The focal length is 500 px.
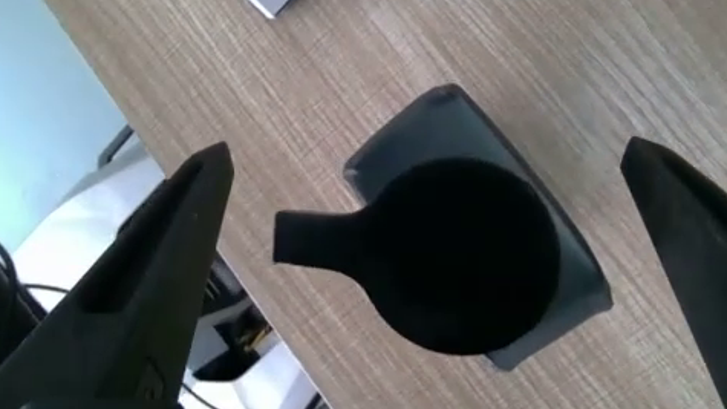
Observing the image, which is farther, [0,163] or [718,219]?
[0,163]

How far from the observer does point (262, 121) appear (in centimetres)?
22.9

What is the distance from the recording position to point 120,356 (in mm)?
71

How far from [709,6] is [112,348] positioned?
0.220 meters

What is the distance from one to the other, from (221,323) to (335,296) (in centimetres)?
72.5

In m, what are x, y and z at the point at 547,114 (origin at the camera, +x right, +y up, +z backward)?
(0.074, 0.037, -0.197)

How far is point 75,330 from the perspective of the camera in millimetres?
74

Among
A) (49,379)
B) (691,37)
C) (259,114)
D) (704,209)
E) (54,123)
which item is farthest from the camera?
(54,123)

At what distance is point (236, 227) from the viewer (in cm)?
23.7

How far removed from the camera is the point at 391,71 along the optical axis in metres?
0.212

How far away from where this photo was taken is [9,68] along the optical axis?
4.231 ft

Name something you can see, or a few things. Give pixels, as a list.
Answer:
- dark box (436,129)

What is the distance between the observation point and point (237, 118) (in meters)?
0.232

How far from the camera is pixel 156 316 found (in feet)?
0.271

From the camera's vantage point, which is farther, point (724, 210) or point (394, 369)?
point (394, 369)

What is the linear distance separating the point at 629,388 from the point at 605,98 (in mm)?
115

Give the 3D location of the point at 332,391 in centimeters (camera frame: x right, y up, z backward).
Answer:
(-1.4, -8.4, -23.1)

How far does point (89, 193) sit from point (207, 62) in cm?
84.4
